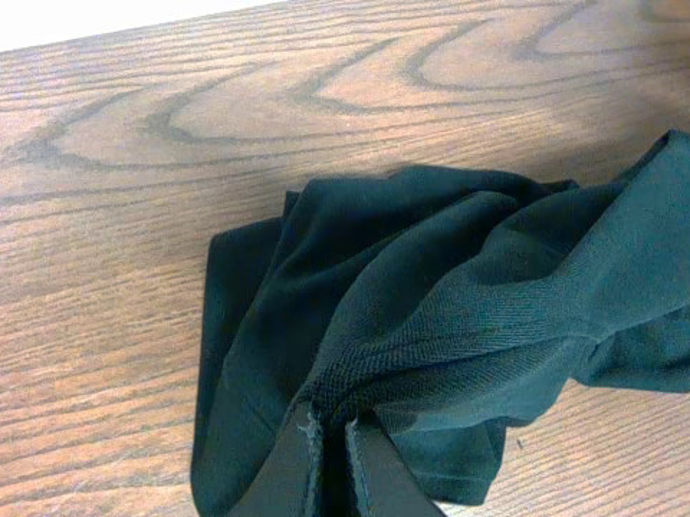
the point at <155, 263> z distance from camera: 306 millimetres.
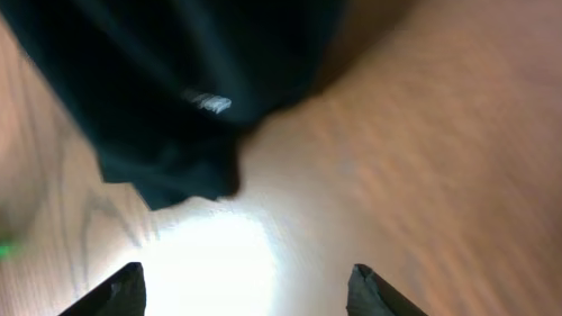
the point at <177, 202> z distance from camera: 313 millimetres.
